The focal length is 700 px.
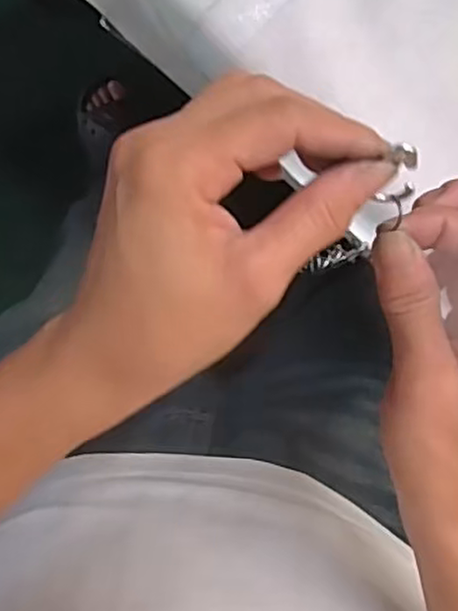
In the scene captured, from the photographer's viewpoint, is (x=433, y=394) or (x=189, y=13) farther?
(x=189, y=13)

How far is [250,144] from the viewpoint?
0.202 metres

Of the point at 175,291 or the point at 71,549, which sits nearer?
the point at 175,291

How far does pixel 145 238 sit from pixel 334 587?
0.717ft

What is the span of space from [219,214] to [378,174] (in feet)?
0.174

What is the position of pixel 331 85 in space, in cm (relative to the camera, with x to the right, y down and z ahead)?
(5.5, -11.7, 35.9)

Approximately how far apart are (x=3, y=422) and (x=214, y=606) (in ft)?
0.497

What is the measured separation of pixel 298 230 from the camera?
0.703 ft

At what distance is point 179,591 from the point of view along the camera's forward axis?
336 millimetres

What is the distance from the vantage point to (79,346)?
0.738ft

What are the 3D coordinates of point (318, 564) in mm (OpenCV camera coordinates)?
(45, 125, 347)

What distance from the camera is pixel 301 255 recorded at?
21.6 centimetres

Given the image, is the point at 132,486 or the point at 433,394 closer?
the point at 433,394

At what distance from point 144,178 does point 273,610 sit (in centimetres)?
22.4

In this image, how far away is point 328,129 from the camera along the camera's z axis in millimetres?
208

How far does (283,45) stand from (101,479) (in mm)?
247

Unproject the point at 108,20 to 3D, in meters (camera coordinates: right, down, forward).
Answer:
(-0.068, -0.162, 0.390)

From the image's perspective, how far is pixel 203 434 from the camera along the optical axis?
41.3cm

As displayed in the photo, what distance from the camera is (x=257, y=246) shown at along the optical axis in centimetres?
21.3

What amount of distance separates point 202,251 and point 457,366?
0.097 m

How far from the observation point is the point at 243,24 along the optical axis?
35.4 cm
